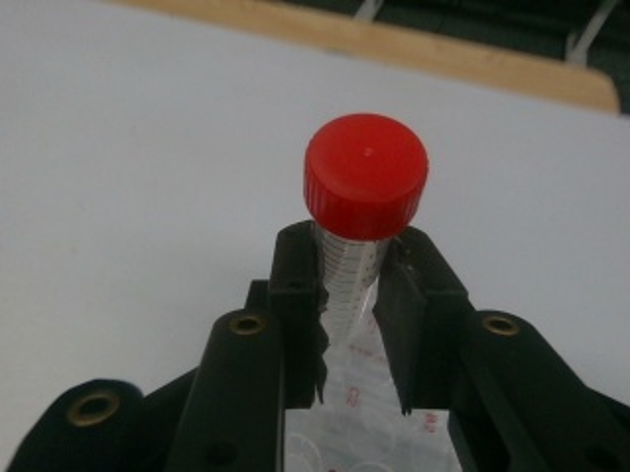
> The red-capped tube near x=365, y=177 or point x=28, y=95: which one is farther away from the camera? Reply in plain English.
Comparing how far the red-capped tube near x=365, y=177 and point x=28, y=95 are from the camera, the farther is point x=28, y=95.
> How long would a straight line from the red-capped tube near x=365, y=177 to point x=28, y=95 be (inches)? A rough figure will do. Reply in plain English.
distance from the red-capped tube near x=365, y=177 to point x=28, y=95 is roughly 14 inches
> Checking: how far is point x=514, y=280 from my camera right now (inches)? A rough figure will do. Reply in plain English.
From the lens, point x=514, y=280 is about 10 inches away.
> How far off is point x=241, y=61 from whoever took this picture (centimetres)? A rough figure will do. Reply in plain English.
From where the picture was taken, point x=241, y=61 is about 35 centimetres away.
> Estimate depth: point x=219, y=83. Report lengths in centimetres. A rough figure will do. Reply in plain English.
The camera is separated from point x=219, y=83 by 33 centimetres.
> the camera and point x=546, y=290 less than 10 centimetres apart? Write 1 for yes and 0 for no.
0
